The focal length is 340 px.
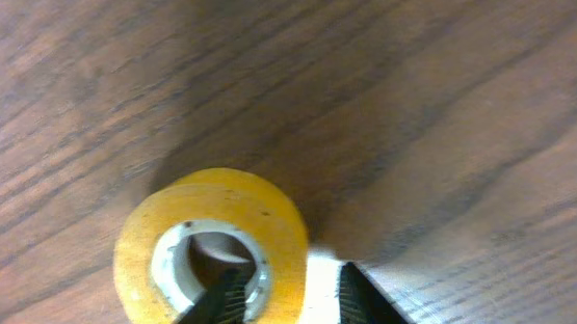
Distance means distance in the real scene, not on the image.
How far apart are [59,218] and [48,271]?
2.1 cm

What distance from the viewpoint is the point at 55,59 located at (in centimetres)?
10.3

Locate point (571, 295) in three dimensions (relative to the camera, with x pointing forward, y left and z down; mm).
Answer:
(102, -87, 41)

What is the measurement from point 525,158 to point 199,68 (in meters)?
0.10

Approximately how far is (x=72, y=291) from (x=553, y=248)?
6.22 inches

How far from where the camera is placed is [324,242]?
0.11m

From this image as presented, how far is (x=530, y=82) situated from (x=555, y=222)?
42mm

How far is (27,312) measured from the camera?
0.394ft

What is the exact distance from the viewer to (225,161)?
10.4 centimetres

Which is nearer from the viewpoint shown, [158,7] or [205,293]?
[205,293]

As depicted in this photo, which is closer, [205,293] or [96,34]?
[205,293]

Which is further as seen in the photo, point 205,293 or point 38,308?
point 38,308

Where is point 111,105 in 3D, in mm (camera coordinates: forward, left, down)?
(104, 54, -17)

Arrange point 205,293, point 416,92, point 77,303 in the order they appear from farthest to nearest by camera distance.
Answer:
point 77,303 → point 416,92 → point 205,293

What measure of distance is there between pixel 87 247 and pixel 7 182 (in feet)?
0.11

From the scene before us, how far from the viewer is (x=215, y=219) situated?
87 millimetres

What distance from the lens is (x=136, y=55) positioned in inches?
3.95

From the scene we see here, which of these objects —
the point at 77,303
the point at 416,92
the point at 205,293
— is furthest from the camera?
the point at 77,303

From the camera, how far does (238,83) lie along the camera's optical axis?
9.9cm

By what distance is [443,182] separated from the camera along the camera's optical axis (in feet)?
0.33

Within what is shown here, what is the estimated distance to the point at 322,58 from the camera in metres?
0.10

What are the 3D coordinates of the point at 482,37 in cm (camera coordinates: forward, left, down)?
(9.2, -5.3, -3.4)
